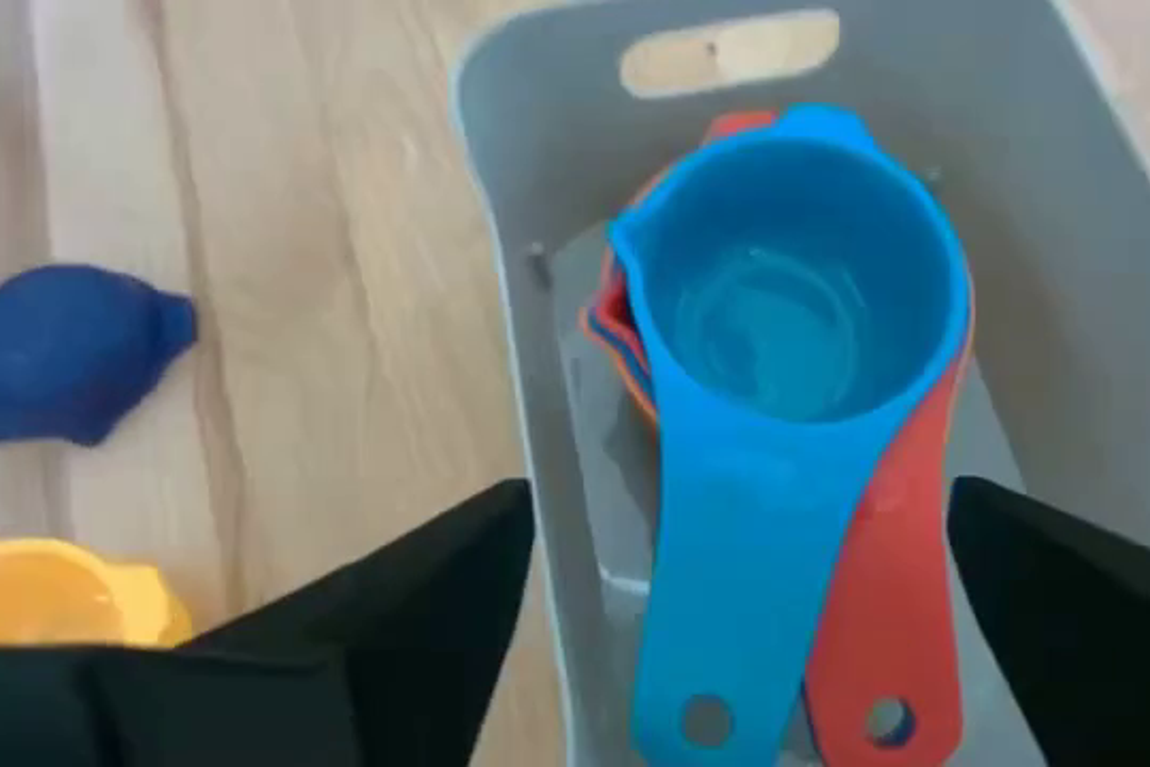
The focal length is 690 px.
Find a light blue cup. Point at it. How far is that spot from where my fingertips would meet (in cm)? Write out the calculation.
Where the fingertips would meet: pixel (740, 505), depth ≈ 10.9 cm
Light blue cup: pixel (789, 254), depth ≈ 15.9 cm
Ahead = object depth - fingertip depth = 15.9 - 10.9 = 5.0 cm
Right of the fingertips ≈ 1.6 cm
Down from the fingertips ≈ -4.9 cm
Total distance = sqrt(ahead^2 + right^2 + down^2) = sqrt(5.0^2 + 1.6^2 + (-4.9)^2) = 7.2 cm
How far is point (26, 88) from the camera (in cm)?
24.3
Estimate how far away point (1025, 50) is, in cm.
16.3
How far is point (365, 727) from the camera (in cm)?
6.1
